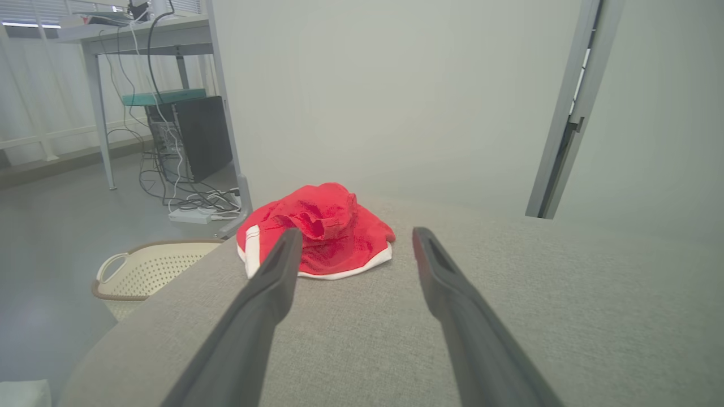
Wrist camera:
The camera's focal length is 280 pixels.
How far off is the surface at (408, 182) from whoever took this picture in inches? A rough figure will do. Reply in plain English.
31 inches from the camera.
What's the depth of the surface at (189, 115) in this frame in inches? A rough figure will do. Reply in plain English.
The camera is 60 inches from the surface at (189, 115).
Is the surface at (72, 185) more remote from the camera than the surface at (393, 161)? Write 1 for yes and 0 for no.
1
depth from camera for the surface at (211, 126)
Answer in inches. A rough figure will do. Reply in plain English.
I'd estimate 67 inches.
